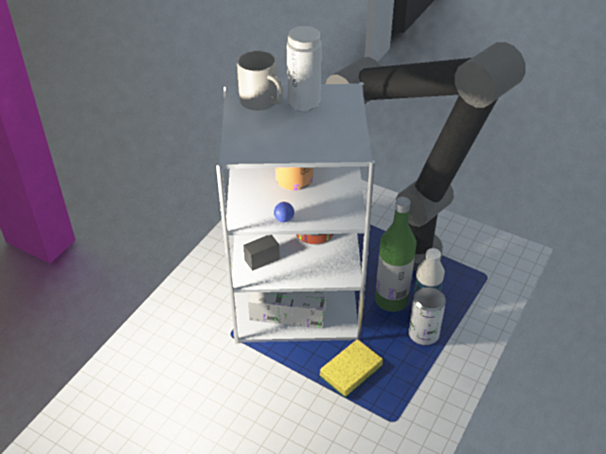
| depth reading for the box seen at (289, 307) (meters) | 1.69 |
| dist the box seen at (289, 307) to the sponge seen at (350, 368) (meters) | 0.19 |
| measured depth of the bottle seen at (396, 260) (meters) | 1.65 |
| the mug seen at (258, 82) depth estimate (meters) | 1.43 |
| which nearer the point at (567, 437) vs the sponge seen at (350, 368) | sponge seen at (350, 368) |
| the point at (22, 375) camera depth (meters) | 2.70 |
| depth to the point at (162, 56) (meters) | 4.16 |
| the point at (422, 244) behind the point at (258, 57) (depth) (meters) | 0.35 |
